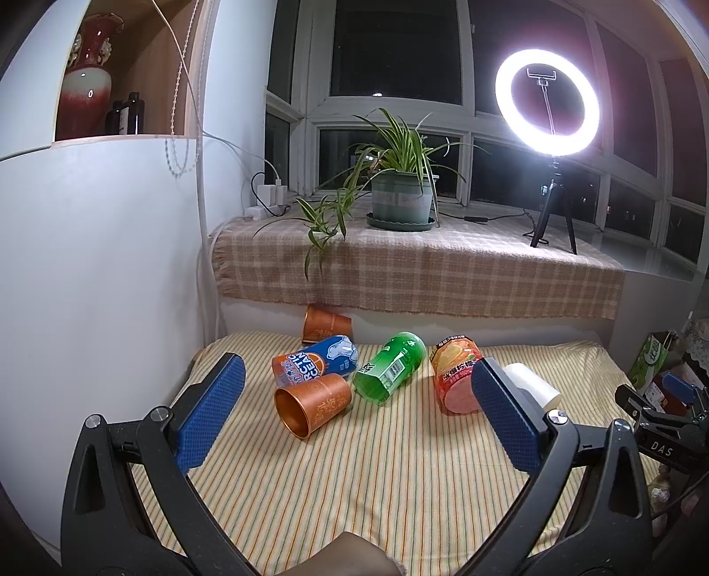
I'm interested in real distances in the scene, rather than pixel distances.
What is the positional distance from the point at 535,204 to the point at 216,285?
136.4cm

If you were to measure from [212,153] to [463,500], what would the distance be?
0.70 metres

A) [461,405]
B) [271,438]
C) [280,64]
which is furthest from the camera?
[280,64]

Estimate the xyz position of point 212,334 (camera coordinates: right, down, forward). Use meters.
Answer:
(-0.309, 0.116, 0.526)

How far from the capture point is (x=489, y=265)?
1.471 feet

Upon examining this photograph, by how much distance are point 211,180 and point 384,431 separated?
1.786 ft

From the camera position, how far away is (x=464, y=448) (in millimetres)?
288

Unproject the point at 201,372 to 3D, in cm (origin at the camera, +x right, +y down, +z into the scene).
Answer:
(-26.4, 15.8, 39.9)

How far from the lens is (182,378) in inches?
16.69

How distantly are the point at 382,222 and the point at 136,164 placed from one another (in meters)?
0.46

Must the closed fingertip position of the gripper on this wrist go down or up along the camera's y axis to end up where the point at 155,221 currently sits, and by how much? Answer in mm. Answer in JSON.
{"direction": "up", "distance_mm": 130}

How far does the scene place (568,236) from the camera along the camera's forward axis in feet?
2.07

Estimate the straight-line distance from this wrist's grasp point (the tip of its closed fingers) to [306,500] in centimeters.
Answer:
23.0

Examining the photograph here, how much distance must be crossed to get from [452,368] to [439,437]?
0.10 metres

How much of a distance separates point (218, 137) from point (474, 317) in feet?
2.09

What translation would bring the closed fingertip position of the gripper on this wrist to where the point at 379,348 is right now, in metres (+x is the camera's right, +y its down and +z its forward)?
(0.047, 0.091, 0.369)

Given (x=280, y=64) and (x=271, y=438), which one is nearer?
(x=271, y=438)

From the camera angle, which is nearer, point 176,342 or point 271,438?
point 271,438

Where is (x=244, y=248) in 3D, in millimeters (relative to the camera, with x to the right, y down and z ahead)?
(-208, -61, 482)

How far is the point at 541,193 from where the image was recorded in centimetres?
107.1

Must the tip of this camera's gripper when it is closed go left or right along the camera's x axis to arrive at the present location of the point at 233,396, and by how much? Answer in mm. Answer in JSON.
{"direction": "left", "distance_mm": 48}

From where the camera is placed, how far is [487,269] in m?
0.45

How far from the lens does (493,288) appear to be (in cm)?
46.3

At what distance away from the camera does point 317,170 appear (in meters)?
1.11

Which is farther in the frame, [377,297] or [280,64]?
[280,64]

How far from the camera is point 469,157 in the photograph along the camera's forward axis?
1039 millimetres

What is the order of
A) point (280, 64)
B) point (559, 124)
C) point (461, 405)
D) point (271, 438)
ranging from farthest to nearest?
point (280, 64), point (559, 124), point (461, 405), point (271, 438)
